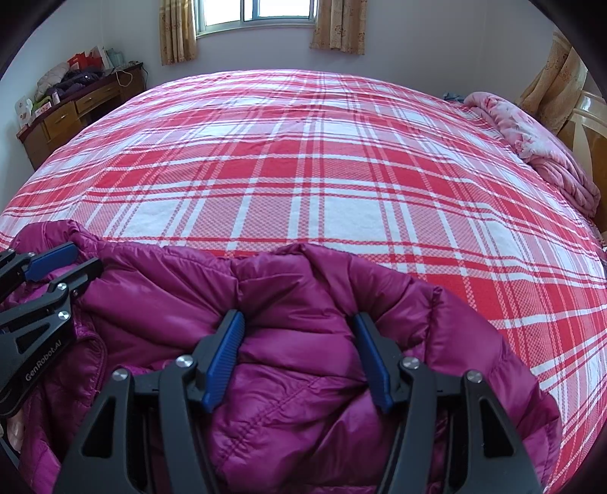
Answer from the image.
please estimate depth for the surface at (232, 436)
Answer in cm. 7.5 cm
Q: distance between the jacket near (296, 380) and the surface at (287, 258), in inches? 2.4 in
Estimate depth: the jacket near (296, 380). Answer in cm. 9.3 cm
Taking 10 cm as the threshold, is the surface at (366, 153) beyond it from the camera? Yes
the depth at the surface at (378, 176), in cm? 19.0 cm
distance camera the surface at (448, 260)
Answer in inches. 5.3 in
